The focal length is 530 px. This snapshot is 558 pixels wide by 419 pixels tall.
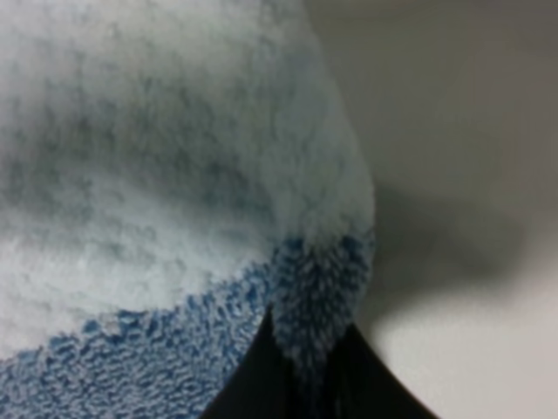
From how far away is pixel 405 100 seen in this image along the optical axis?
0.10 m

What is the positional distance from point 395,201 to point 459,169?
0.01 meters

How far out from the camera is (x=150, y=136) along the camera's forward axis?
0.351 ft

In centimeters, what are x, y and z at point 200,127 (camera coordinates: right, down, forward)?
(-1.5, -1.6, 10.4)

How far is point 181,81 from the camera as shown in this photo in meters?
0.10

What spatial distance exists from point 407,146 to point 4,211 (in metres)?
0.09

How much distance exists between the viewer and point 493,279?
0.11m

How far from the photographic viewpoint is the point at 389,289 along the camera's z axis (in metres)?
0.12

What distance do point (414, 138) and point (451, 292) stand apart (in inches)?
1.43

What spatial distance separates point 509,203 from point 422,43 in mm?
36

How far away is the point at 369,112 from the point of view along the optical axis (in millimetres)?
103

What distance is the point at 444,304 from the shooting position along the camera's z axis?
11.8 cm

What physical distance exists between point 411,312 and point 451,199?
2.9 cm

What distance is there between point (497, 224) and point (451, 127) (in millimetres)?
23

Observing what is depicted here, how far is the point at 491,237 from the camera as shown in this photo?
0.358 ft

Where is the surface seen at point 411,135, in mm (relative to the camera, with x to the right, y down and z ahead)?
(26, -14, 103)

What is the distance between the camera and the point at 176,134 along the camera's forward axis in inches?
4.17

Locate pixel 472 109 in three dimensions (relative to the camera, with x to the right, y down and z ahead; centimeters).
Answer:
(3.6, -1.8, 9.9)
